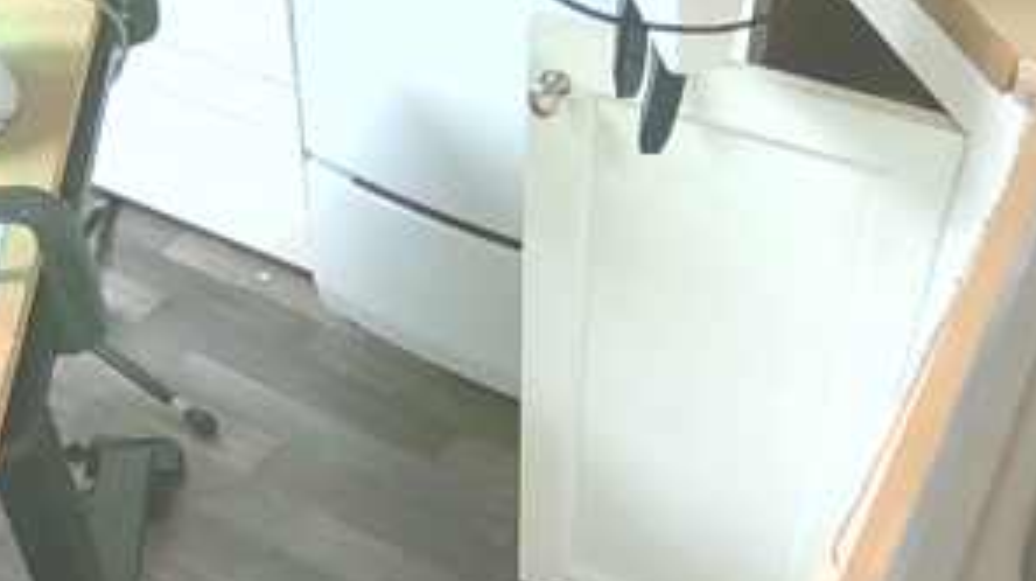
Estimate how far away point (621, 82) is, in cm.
98.7
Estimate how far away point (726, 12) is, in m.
0.818
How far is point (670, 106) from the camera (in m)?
0.916
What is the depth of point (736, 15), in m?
0.821
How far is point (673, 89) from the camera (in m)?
0.905
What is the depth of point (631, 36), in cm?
96.7
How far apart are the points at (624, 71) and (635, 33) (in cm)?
3.1
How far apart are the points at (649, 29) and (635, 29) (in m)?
0.010
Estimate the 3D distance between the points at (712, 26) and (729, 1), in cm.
1.8
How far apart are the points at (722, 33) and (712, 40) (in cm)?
0.7
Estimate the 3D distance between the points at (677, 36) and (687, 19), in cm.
1.3
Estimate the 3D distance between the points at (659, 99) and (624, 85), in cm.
8.4
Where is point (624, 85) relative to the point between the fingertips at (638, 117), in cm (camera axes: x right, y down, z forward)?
-0.9, -2.3, 2.0
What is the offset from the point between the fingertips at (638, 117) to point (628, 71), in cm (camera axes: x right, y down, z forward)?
-0.7, -3.3, 1.4
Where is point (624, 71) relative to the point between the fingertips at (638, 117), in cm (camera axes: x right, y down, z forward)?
-0.9, -3.3, 1.3
